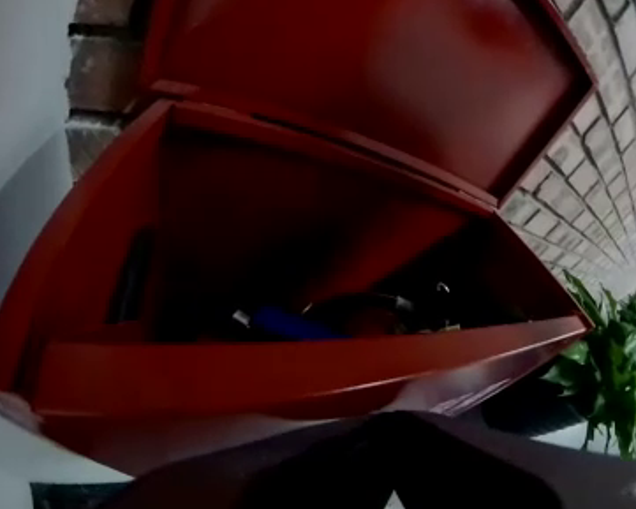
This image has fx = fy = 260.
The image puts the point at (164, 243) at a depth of 222mm.
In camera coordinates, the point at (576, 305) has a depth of 161mm.
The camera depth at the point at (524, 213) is 362mm.
